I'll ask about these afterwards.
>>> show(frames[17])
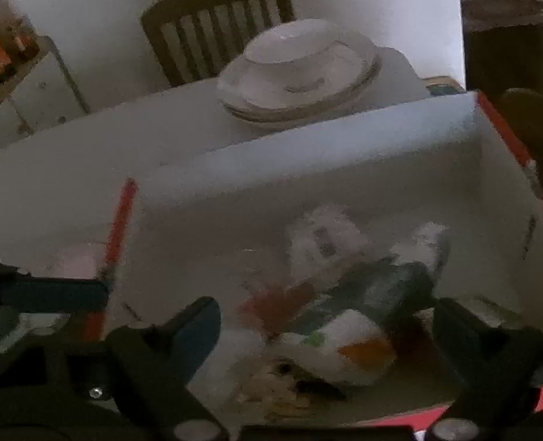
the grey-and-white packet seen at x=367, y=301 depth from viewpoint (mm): 231
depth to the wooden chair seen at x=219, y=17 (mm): 1198
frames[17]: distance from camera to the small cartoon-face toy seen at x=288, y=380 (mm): 271
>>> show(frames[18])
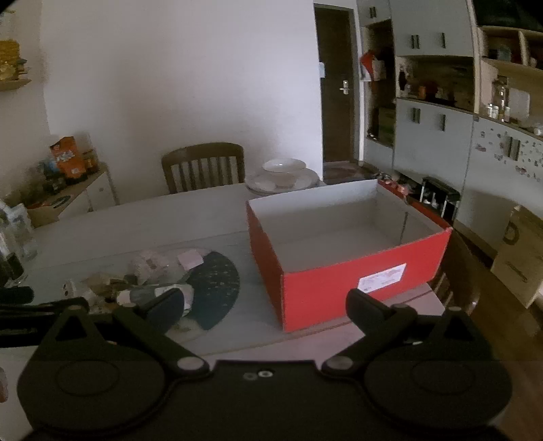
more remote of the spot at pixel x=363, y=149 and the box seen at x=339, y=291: spot at pixel x=363, y=149
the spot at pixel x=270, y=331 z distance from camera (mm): 335
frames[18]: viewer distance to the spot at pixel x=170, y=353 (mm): 61
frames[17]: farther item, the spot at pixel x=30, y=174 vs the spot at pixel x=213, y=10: spot at pixel x=213, y=10
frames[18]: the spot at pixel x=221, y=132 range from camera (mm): 1317
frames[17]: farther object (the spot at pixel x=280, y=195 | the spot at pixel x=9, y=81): spot at pixel x=9, y=81
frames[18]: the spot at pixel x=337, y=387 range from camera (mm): 48
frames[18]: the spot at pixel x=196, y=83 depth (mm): 1142
